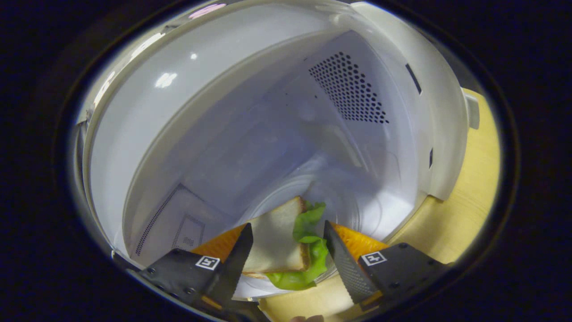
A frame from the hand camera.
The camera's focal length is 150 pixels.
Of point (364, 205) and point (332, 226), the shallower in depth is point (332, 226).
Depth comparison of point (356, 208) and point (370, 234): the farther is point (356, 208).
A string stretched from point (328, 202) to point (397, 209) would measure 9.4 cm.
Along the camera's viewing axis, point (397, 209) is 11.6 cm out.
